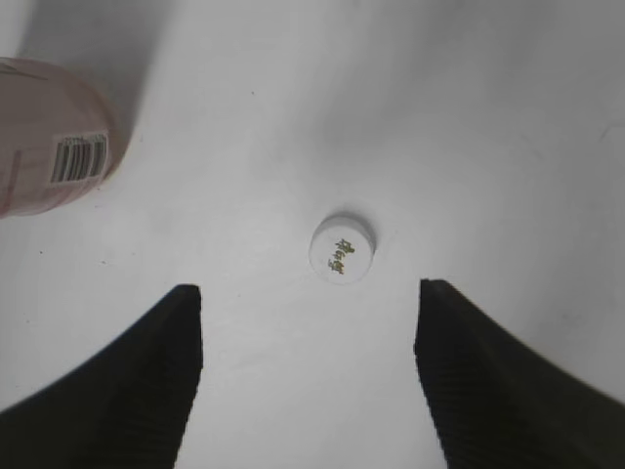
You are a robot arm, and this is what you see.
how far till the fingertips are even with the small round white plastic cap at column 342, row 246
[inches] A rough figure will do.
Still 3 inches.
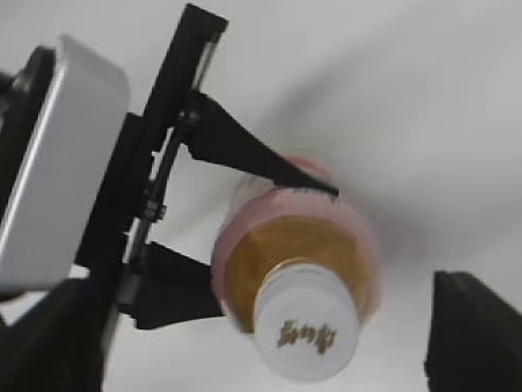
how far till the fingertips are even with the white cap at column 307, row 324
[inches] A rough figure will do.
Still 2 inches.
